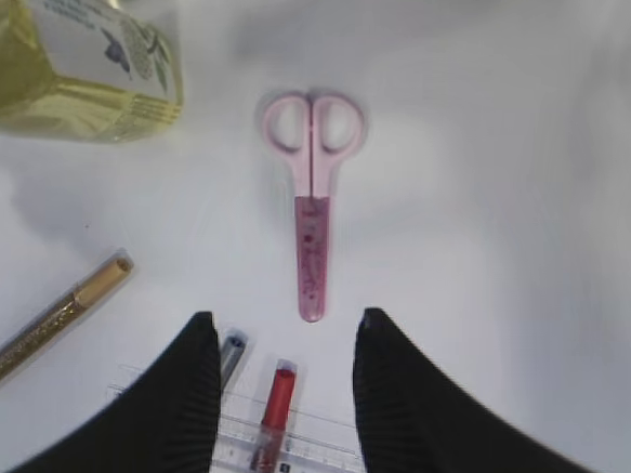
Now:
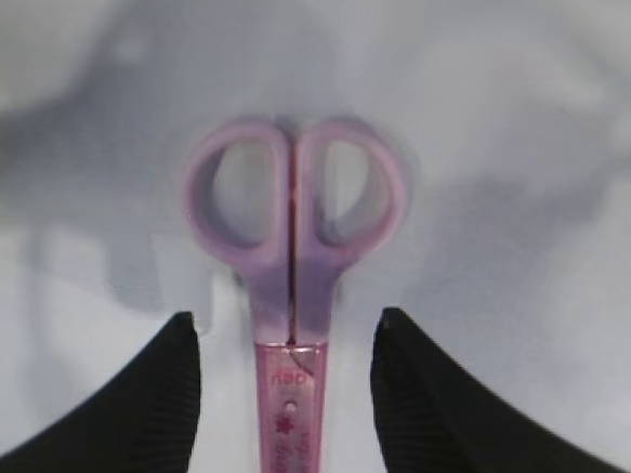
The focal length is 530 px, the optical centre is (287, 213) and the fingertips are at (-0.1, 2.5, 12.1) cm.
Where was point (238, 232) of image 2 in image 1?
[287, 144]
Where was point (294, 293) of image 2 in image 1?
[312, 172]
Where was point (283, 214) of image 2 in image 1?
[307, 137]
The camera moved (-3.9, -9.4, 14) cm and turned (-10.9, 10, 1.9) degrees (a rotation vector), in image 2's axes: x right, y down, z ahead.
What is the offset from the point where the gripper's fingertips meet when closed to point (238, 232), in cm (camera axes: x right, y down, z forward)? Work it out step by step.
Same point in image 1: (287, 144)
Lens distortion: small
Without the rotation = (287, 144) rotated by (10.9, -10, -1.9) degrees = (187, 37)
Shift in y = 37 - 232 = -195 px
Pixels from centre = 37 - 213 = -176 px
Depth = (focal length × move down - pixels from centre × move ahead) / shift = (530 × (-9.4) - (-176) × 14) / (-195) = (-4982 - (-2464)) / (-195) = -2518 / (-195) = 12.9 cm
Right of the camera = (x - centre x) × depth / focal length = (238 - 287) × 12.9 / 530 = -1.2 cm
Down from the camera = (y - centre y) × depth / focal length = (232 - 213) × 12.9 / 530 = 0.5 cm
From the fingertips = (right, down, depth) - fingertips = (-1.2, 0.5, 12.9) - (-0.1, 2.5, 12.1) = (-1.1, -2.0, 0.8) cm
Would the fingertips close on that exact spot? no
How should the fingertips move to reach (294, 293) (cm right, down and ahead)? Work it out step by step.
Same point in image 1: (312, 172)
Lens distortion: small
Without the rotation = (312, 172) rotated by (10.9, -10, -1.9) degrees = (215, 68)
Shift in y = 68 - 293 = -225 px
Pixels from centre = 68 - 213 = -145 px
Depth = (focal length × move down - pixels from centre × move ahead) / shift = (530 × (-9.4) - (-145) × 14) / (-225) = (-4982 - (-2030)) / (-225) = -2952 / (-225) = 13.1 cm
Right of the camera = (x - centre x) × depth / focal length = (294 - 287) × 13.1 / 530 = 0.2 cm
Down from the camera = (y - centre y) × depth / focal length = (293 - 213) × 13.1 / 530 = 2.0 cm
From the fingertips = (right, down, depth) - fingertips = (0.2, 2.0, 13.1) - (-0.1, 2.5, 12.1) = (0.3, -0.5, 1.0) cm
Would the fingertips close on that exact spot? maybe
